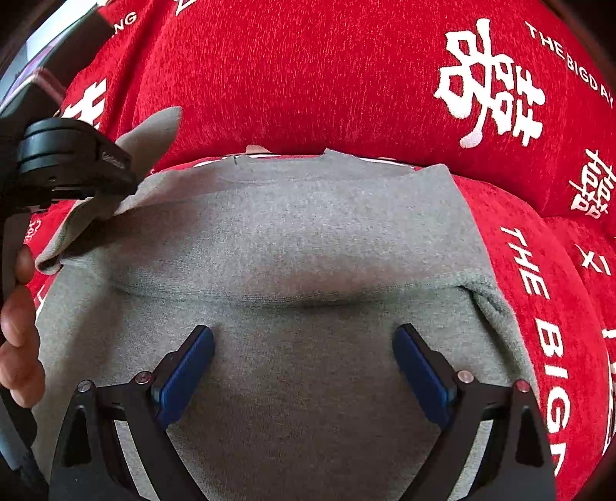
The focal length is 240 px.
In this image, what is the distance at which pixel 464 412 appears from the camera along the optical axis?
0.049 metres

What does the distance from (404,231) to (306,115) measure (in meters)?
0.201

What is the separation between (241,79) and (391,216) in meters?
0.254

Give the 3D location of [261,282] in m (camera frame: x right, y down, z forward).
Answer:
(-0.024, 0.012, 0.138)

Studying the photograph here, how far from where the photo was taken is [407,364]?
9.1cm

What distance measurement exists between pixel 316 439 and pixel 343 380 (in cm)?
3.0

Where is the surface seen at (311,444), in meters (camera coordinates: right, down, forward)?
(0.004, 0.077, 0.079)

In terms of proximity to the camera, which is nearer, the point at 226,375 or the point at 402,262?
the point at 226,375

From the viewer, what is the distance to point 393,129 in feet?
0.809

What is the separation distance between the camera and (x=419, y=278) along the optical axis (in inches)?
4.86

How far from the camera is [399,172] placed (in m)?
0.238

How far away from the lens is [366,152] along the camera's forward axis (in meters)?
0.291

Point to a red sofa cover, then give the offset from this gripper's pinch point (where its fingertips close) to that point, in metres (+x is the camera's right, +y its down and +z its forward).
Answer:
(327, 77), offset (0.029, -0.254, 0.086)

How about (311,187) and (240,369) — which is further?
(311,187)

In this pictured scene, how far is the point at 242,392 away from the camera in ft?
0.317

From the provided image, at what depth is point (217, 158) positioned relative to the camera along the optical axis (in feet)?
1.124

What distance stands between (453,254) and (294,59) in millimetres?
270

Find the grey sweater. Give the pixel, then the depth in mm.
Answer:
[292, 239], 160 mm

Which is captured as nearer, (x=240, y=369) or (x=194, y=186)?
(x=240, y=369)
